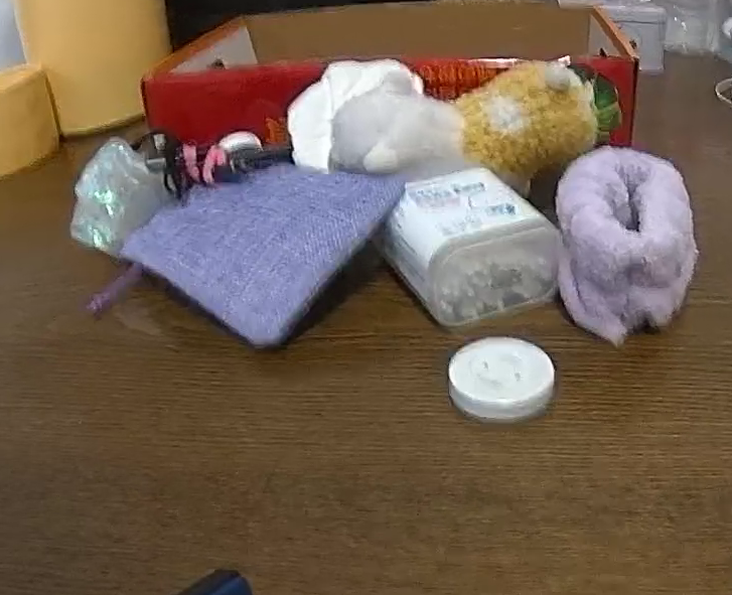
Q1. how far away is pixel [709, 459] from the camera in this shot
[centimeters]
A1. 23.9 centimeters.

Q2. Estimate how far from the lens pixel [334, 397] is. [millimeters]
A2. 292 millimeters.

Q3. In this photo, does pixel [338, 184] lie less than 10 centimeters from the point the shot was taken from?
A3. No.

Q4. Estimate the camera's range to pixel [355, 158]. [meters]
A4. 0.362 meters.

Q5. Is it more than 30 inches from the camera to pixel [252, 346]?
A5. No.

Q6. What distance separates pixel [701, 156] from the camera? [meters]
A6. 0.477 meters.

